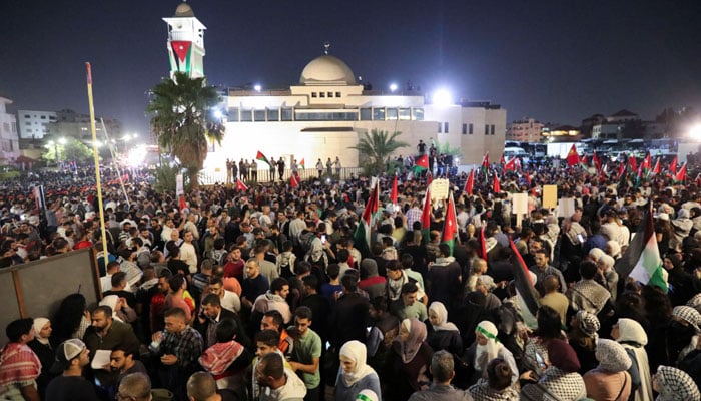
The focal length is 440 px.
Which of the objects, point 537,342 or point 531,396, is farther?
point 537,342

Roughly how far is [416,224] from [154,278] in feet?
16.5

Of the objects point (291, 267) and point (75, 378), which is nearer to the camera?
point (75, 378)

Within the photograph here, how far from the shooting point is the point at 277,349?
382cm

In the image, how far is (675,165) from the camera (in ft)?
63.9

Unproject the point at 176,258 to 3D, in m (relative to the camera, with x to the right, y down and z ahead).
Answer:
(-2.83, 0.94, 7.10)

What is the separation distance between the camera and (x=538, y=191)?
573 inches

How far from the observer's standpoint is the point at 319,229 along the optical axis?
9039 millimetres

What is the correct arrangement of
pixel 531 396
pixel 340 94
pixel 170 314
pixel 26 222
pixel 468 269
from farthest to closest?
pixel 340 94 > pixel 26 222 > pixel 468 269 > pixel 170 314 > pixel 531 396

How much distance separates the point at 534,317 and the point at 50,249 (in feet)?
27.9

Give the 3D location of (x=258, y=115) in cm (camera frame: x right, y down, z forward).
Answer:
(-890, -821, 4231)

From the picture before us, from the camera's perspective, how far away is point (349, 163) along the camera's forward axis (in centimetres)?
3969

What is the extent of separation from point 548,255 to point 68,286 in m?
6.92

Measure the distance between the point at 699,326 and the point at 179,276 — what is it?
5624mm

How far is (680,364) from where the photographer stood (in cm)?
405

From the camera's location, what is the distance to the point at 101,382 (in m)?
4.10

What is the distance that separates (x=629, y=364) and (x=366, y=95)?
41.8 meters

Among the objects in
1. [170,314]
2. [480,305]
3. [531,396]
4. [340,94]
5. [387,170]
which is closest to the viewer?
[531,396]

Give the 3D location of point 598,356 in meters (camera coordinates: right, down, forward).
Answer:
(2.08, 1.30, 3.65)

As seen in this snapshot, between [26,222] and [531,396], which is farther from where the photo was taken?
[26,222]

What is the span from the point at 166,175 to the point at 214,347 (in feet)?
63.3

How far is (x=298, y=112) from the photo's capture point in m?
42.2

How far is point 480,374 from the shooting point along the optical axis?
4168mm
